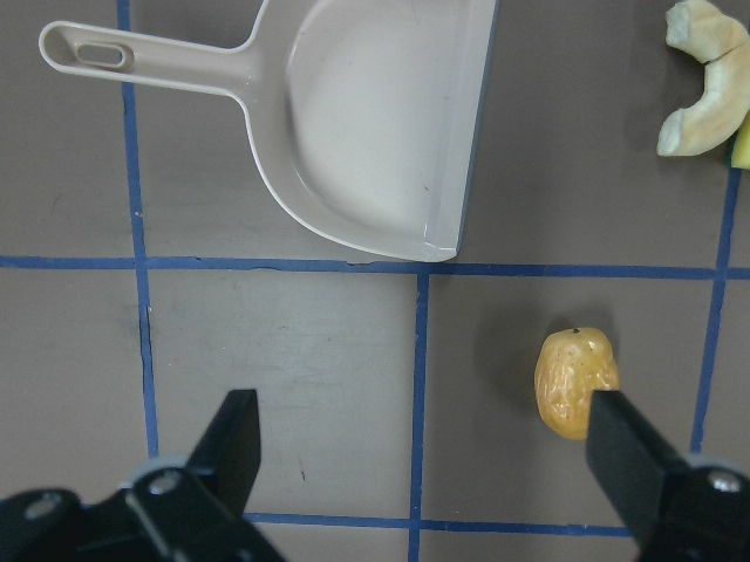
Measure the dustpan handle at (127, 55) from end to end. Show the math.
Real size ≈ 15.9 cm
Edge pixels: (39, 43), (254, 74)
Size in the image = √((254 − 39)² + (74 − 43)²) = 217 px
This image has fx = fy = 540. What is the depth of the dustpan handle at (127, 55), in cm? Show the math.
Distance from the camera = focal length × real size / size in the image = 540 × 15.9 / 217 = 39.6 cm
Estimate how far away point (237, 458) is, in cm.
12.2
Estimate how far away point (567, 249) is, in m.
0.44
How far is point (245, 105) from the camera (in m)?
0.43
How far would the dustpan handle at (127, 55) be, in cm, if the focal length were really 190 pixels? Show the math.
Distance from the camera = focal length × real size / size in the image = 190 × 15.9 / 217 = 13.9 cm
